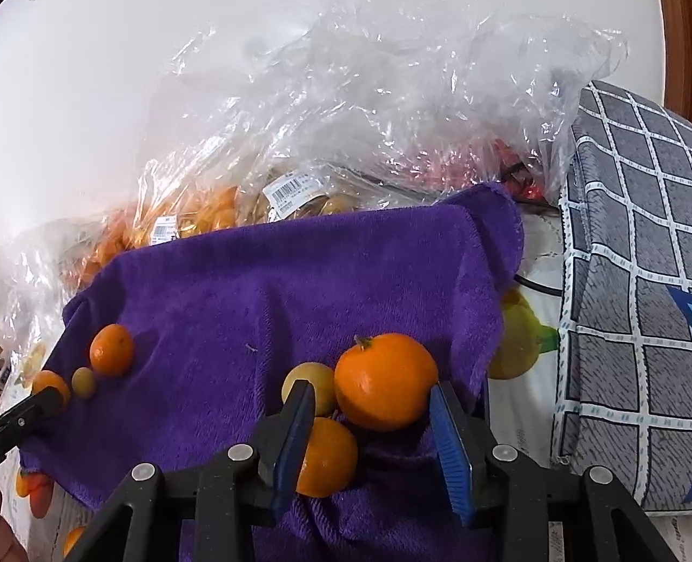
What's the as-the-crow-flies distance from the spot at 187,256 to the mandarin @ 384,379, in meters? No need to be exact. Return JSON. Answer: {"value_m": 0.21}
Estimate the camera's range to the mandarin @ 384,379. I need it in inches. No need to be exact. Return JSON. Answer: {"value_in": 4}
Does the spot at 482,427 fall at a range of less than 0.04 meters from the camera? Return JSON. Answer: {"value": false}
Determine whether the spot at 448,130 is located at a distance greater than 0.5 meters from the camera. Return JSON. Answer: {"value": false}
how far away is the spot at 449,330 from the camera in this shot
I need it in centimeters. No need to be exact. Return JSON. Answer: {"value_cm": 15}
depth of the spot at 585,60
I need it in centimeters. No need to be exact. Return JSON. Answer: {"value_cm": 15}
